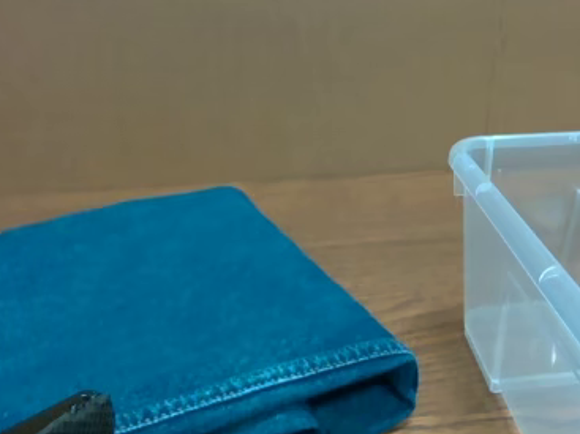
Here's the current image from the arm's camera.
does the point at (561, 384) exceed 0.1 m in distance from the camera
yep

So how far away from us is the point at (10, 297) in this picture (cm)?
35.7 cm

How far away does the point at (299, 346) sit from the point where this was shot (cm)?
26.4 cm

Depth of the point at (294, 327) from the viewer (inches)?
11.0 in

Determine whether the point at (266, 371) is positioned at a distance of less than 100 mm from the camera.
nope

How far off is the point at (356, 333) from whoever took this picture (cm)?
27.5 cm

